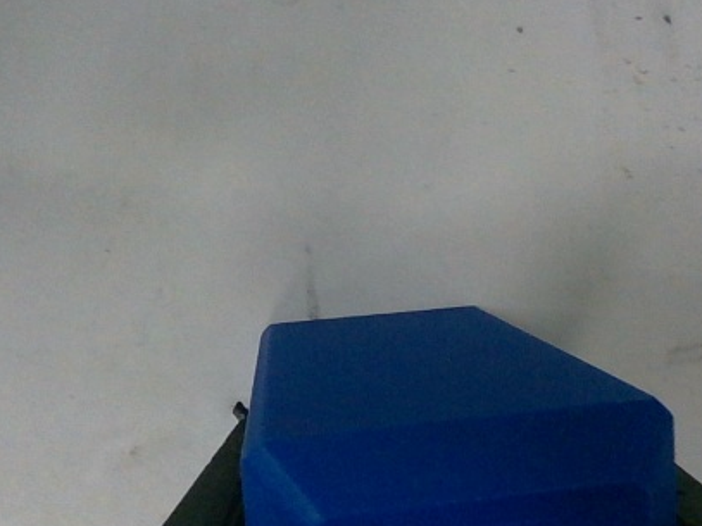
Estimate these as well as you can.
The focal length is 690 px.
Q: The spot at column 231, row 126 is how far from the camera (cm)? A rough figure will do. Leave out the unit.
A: 13
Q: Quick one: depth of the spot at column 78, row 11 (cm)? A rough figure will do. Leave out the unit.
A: 13
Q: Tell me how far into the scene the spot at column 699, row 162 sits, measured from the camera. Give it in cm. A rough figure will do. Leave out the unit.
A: 15
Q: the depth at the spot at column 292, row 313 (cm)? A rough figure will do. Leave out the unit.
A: 14
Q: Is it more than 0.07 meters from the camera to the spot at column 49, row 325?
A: Yes
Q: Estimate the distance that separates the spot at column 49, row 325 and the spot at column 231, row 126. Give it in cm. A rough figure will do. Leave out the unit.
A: 5
